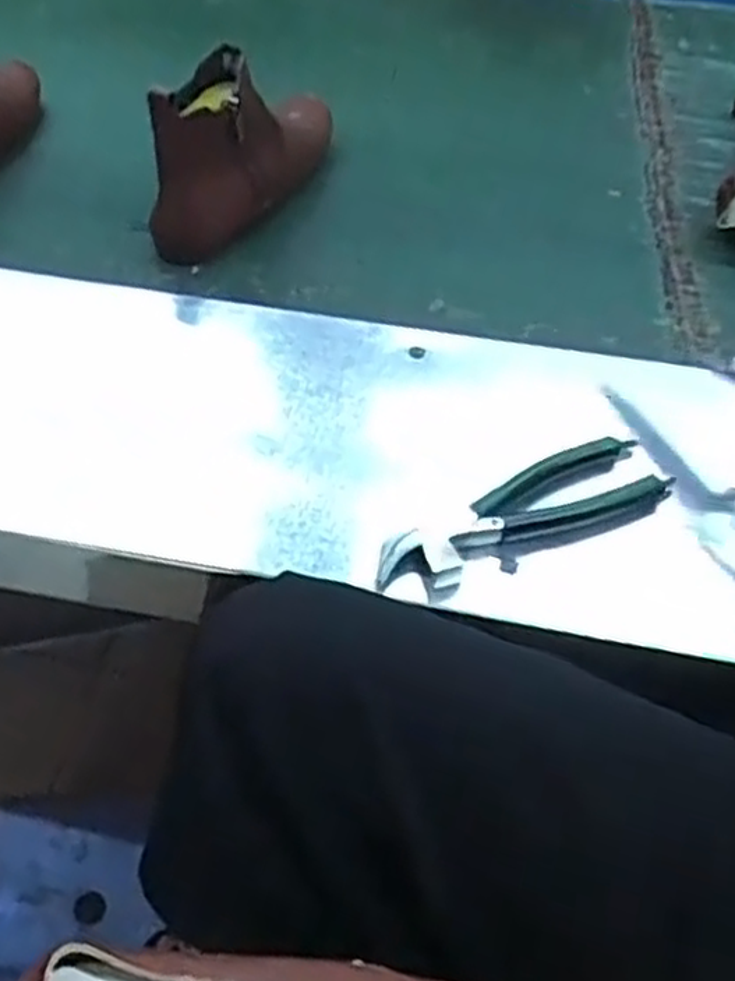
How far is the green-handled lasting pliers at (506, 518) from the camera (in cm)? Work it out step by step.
Edges: (378, 592), (659, 475)
Real size across the line of sight ≈ 17.7 cm
Apparent size = √((659 − 378)² + (592 − 475)²) = 304 px
Focal length ≈ 940 px
Distance = focal length × real size / apparent size = 940 × 17.7 / 304 = 54.7 cm
